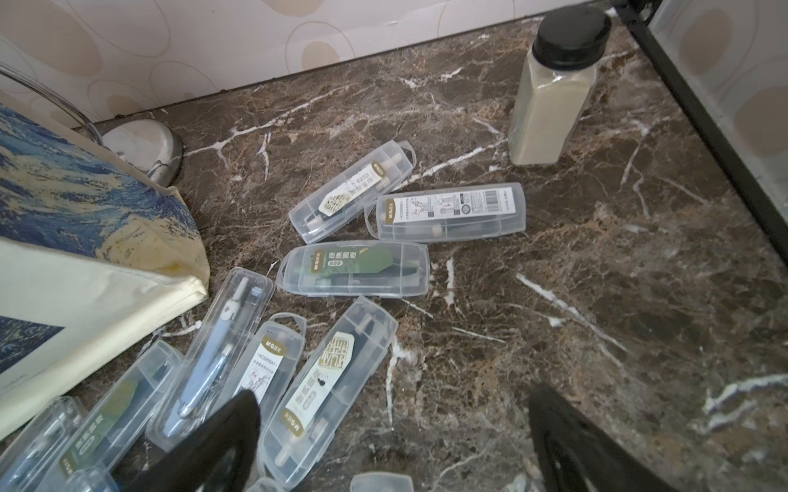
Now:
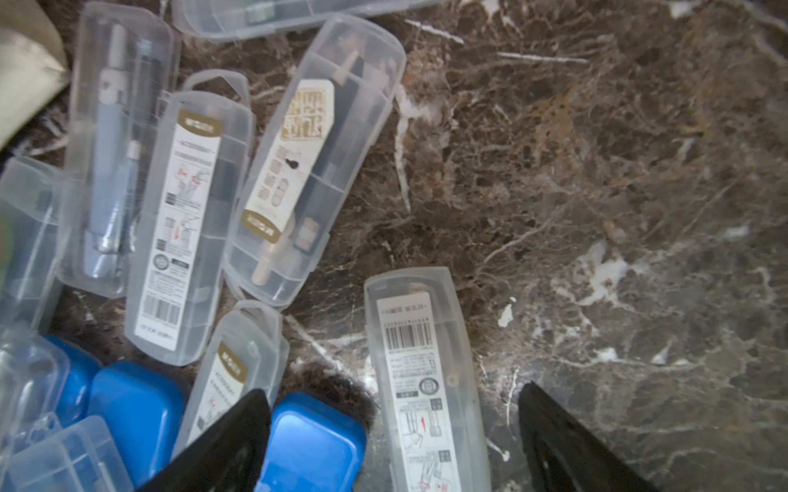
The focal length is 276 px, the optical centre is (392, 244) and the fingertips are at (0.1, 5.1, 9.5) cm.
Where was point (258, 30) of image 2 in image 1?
[319, 294]
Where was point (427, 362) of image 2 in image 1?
out of view
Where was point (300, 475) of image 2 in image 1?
out of view
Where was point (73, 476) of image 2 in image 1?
out of view
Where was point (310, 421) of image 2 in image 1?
out of view
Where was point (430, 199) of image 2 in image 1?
[406, 417]
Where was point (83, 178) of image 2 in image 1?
[191, 363]
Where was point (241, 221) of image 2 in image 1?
[280, 413]
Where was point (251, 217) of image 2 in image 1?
[287, 414]
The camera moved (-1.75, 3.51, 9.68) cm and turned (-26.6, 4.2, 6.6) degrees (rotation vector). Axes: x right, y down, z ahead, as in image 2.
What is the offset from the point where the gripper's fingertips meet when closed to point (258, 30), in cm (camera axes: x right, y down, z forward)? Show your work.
In image 1: (319, 294)
Lens distortion: small, but non-square pixels can throw off triangulation
Estimated depth ≈ 13.5 cm
Right of the camera ≈ -6.6 cm
Down from the camera ≈ -9.8 cm
Offset = (right, down, depth) - fingertips = (-6.6, -9.8, 13.5) - (0.1, 5.1, 9.5) = (-6.7, -14.9, 4.0) cm
Between the fingers? no
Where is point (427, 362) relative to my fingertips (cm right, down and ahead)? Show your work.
In image 1: out of view, so can't triangulate
Estimated depth ≈ 12.5 cm
Right of the camera ≈ 1.6 cm
Down from the camera ≈ 5.0 cm
Offset = (right, down, depth) - fingertips = (1.6, 5.0, 12.5) - (0.1, 5.1, 9.5) = (1.5, -0.1, 3.0) cm
Between the fingers? no
